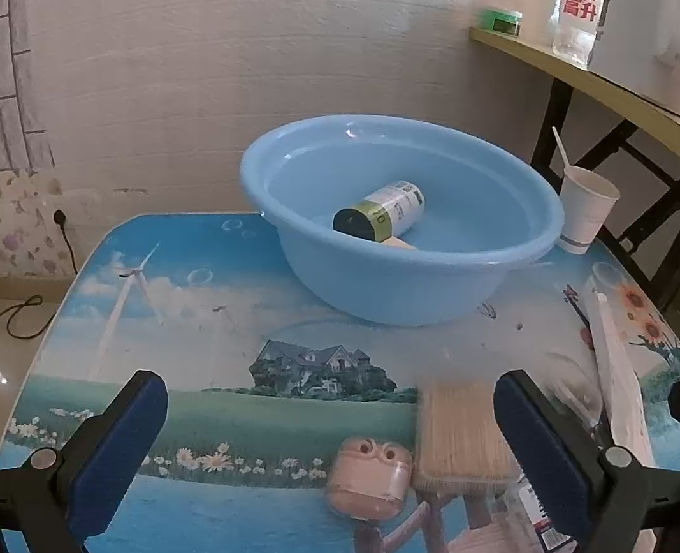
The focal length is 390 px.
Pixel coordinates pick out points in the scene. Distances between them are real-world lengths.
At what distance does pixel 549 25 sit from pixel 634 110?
1.583 ft

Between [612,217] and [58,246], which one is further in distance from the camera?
[58,246]

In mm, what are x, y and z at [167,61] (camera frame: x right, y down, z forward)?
(-318, -394, 594)

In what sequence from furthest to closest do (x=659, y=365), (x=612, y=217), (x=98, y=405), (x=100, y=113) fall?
(x=100, y=113) → (x=612, y=217) → (x=659, y=365) → (x=98, y=405)

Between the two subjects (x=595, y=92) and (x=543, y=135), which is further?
(x=543, y=135)

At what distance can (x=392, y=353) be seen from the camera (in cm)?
27.1

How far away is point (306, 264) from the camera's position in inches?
10.42

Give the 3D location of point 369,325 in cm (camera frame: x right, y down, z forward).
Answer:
(2.2, 3.6, 29.0)

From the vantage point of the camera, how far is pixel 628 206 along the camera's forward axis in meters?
0.50

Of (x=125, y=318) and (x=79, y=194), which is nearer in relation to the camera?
(x=125, y=318)

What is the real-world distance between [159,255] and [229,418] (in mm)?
184

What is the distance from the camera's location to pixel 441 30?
1.977 ft

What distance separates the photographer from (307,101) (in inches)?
26.80

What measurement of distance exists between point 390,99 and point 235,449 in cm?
67.0

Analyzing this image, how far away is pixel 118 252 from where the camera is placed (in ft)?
1.09

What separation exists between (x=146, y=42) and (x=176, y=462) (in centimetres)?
69.8

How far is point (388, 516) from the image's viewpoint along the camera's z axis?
0.541 feet

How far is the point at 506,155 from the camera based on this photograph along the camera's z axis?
0.34m

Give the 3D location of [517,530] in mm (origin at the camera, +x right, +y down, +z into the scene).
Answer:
(101, 144, 171)

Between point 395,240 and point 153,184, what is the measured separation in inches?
25.15

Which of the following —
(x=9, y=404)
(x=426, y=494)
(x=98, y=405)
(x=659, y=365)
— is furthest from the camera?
(x=9, y=404)

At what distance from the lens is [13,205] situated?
0.74 meters

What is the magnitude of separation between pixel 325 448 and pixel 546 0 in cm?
83.4
